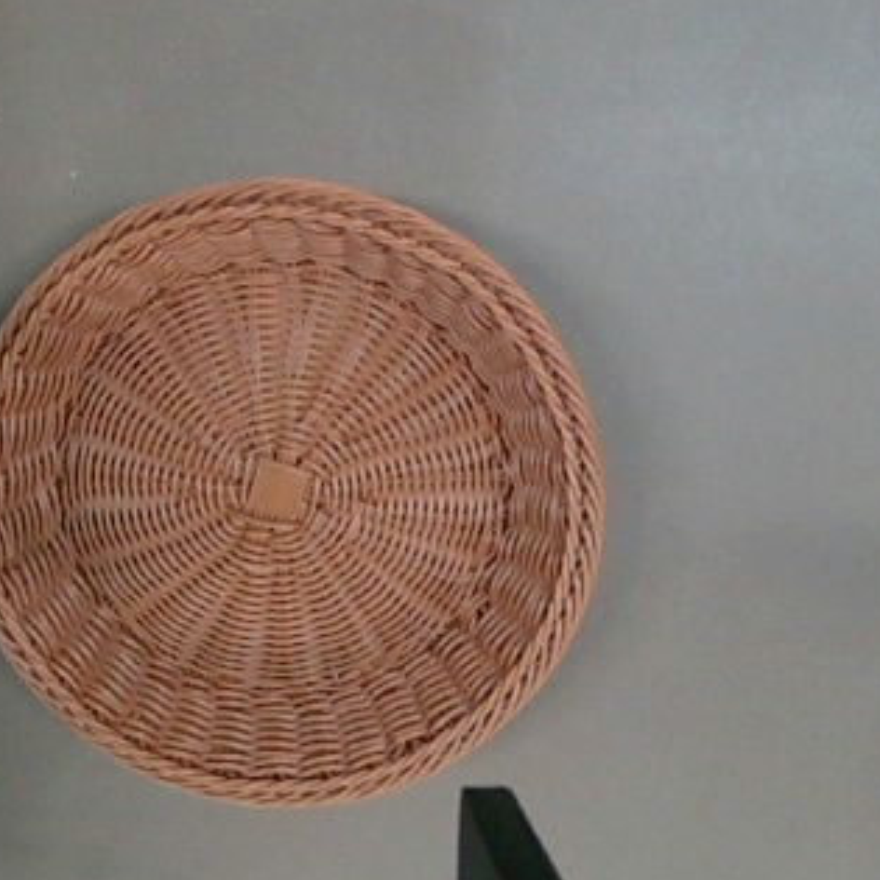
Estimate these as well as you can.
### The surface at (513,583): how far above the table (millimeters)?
It's 29 millimeters up.

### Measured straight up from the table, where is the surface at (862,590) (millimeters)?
It's 0 millimeters up.

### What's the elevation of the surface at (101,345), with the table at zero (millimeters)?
It's 21 millimeters up.

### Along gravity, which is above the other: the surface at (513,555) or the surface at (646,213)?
It's the surface at (513,555).

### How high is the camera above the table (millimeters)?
The camera is at 524 millimeters.

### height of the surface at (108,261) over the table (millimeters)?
Its height is 51 millimeters.

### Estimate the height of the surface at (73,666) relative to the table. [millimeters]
It's 43 millimeters up.

